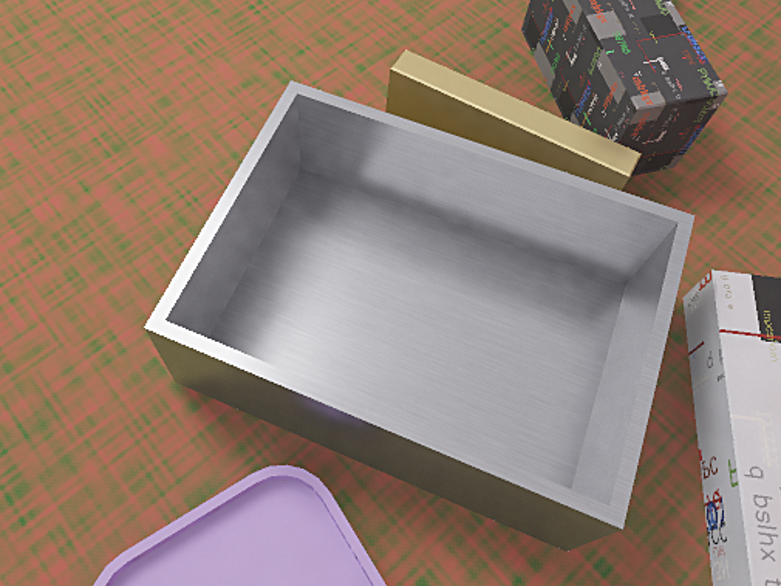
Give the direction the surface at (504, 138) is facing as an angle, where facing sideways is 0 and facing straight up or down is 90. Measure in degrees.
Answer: Around 0°
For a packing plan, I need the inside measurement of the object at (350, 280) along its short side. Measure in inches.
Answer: Around 5 in
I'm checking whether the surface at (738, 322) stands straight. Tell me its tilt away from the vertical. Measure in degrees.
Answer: Around 90°
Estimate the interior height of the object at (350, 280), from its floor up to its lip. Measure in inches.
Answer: Around 2 in
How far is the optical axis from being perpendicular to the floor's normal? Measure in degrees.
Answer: Around 64°
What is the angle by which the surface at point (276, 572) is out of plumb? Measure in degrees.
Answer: Around 90°
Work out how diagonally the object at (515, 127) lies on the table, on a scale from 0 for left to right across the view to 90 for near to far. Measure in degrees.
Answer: Around 29°
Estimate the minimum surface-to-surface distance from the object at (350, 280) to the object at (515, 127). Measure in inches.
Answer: Around 1 in
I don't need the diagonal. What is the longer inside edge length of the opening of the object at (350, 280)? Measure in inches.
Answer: Around 6 in
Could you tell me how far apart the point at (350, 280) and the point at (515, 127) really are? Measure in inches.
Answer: Around 4 in
